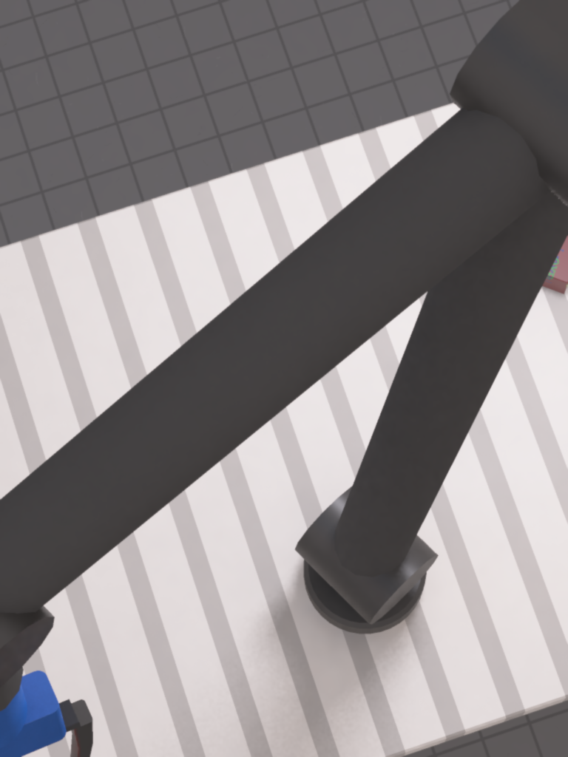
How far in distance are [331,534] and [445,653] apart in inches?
6.82

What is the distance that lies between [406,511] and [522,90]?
0.550 m

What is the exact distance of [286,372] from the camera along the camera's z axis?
1.040 meters

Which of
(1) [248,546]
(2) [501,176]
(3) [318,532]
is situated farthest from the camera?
(1) [248,546]

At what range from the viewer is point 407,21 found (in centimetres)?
275.0

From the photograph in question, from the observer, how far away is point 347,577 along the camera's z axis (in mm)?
1626

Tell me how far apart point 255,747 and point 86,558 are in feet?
2.149

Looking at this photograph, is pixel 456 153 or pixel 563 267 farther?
pixel 563 267

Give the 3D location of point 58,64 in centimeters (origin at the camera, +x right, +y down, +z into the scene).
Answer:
(-29.0, -40.3, 274.3)

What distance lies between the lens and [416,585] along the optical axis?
5.605 ft

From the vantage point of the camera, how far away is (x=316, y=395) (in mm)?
1788

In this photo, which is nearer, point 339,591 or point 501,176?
point 501,176

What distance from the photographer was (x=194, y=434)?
105.5 centimetres

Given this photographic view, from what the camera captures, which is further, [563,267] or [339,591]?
[563,267]

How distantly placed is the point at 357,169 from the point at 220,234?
0.131 m

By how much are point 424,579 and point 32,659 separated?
0.325 metres

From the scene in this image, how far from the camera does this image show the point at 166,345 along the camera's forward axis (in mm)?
1803

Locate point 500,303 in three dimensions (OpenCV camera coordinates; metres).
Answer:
(0.116, -0.040, 1.152)

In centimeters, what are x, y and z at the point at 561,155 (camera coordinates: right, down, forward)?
(12.7, -10.2, 97.5)

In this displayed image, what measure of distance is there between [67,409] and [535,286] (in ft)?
2.362

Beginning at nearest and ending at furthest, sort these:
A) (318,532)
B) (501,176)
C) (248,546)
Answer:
(501,176)
(318,532)
(248,546)

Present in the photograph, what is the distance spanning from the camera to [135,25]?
2.756 metres

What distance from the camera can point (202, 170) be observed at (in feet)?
8.860
